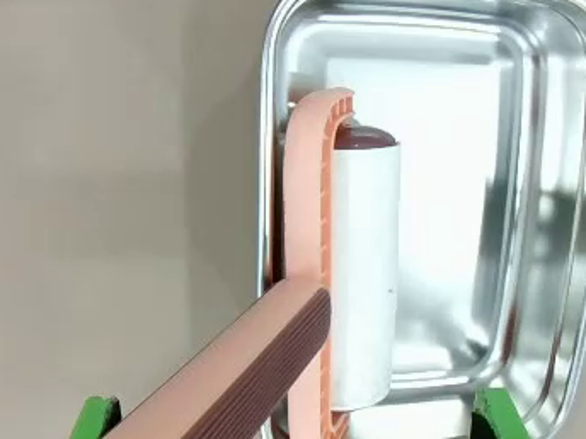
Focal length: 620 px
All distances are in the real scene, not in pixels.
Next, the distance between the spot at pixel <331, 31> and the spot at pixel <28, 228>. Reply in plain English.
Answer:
That's roughly 5.8 in.
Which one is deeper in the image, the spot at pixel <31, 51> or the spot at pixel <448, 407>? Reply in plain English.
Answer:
Probably the spot at pixel <448, 407>.
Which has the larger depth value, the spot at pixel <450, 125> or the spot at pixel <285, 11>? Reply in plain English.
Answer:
The spot at pixel <450, 125> sits farther back.
